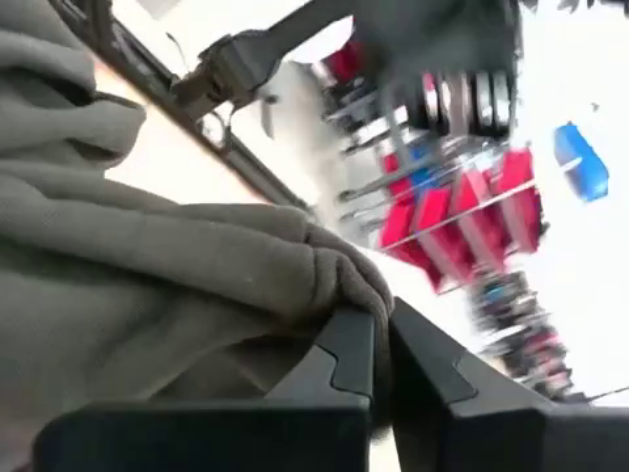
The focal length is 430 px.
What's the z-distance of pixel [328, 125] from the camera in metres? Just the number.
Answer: 4.297
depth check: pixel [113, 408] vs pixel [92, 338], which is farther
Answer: pixel [92, 338]
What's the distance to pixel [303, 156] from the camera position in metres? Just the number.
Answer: 3.372
